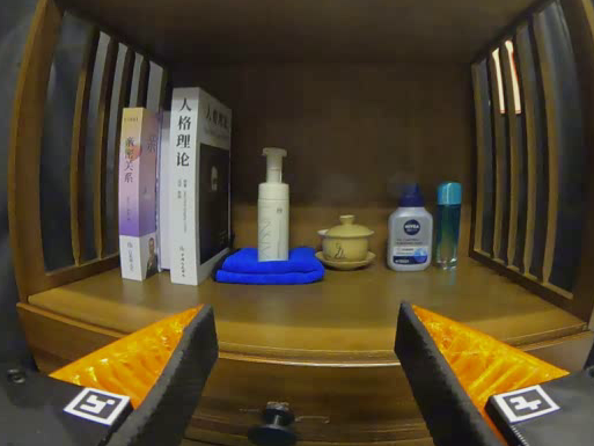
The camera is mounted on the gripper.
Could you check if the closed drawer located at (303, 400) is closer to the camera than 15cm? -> no
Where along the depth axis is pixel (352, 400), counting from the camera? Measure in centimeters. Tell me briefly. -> The camera is separated from pixel (352, 400) by 27.6cm.
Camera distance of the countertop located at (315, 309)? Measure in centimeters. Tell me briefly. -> In this image, the depth of the countertop located at (315, 309) is roughly 37.9cm.
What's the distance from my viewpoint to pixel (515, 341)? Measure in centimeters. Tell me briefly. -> The distance from the camera to pixel (515, 341) is 26.8cm.
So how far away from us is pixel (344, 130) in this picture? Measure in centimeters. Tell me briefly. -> Seen from the camera, pixel (344, 130) lies at a depth of 58.7cm.
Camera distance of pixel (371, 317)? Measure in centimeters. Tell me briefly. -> From the viewpoint of this photo, pixel (371, 317) is 35.4cm away.
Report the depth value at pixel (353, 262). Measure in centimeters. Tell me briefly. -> From the viewpoint of this photo, pixel (353, 262) is 51.6cm away.
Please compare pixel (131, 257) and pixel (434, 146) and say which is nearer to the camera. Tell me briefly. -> Of pixel (131, 257) and pixel (434, 146), the shallower in depth is pixel (131, 257).
